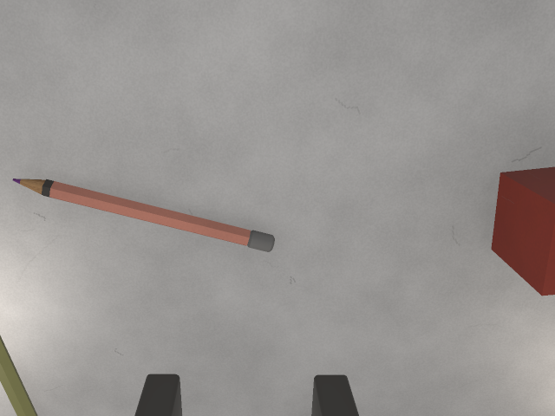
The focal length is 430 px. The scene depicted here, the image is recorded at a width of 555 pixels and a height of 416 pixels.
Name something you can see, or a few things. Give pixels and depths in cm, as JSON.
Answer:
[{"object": "pencil", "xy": [150, 213], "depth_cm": 16.3}]

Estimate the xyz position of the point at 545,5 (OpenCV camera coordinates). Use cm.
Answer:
(8.8, -6.7, 15.1)

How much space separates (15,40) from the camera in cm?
14.2

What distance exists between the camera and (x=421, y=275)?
0.189 metres

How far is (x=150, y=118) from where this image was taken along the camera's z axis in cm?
15.6

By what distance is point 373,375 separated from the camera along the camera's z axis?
0.686 ft

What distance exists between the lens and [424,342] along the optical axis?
0.203 meters

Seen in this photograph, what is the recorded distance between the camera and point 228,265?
0.596ft

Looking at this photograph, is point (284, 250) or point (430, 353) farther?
point (430, 353)

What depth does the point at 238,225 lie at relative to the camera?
17.5cm

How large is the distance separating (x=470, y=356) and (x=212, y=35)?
0.589 ft

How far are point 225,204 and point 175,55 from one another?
5.8 centimetres

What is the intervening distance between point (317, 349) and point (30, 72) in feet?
0.539

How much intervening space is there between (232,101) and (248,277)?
0.243 feet

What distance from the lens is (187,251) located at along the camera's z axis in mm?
178

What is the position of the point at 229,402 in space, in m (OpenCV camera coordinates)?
(-0.024, 0.096, 0.211)
